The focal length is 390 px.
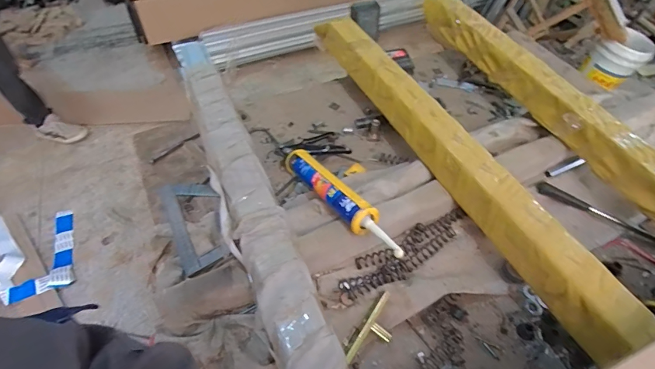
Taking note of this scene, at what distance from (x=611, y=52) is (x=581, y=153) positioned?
190.9 cm

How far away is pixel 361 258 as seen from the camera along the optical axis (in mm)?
707

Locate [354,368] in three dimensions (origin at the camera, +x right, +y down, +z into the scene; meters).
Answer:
(0.042, 0.291, 0.615)

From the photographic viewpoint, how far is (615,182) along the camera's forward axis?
0.756 m

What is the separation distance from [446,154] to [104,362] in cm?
60.6

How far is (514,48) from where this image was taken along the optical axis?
95.5 centimetres

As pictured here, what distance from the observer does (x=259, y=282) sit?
0.548m

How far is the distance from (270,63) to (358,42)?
177.6 cm

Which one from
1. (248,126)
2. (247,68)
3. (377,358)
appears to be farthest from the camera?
(247,68)

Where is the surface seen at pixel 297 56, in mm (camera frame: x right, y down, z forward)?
(-203, -863, 2628)

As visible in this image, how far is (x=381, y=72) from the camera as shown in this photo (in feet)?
2.850

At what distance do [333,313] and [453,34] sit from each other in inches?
32.78

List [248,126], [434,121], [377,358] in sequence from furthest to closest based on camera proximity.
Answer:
[248,126], [434,121], [377,358]

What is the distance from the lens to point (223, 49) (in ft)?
7.819

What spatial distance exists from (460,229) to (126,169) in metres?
1.861

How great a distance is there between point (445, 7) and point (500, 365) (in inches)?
34.83

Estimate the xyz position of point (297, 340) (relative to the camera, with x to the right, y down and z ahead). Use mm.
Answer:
(-39, 201, 502)

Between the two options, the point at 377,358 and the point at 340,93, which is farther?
the point at 340,93

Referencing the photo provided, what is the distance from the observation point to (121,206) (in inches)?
74.27

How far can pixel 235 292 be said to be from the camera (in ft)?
2.055

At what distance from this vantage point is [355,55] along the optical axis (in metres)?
0.934

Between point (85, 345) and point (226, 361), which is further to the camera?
point (226, 361)
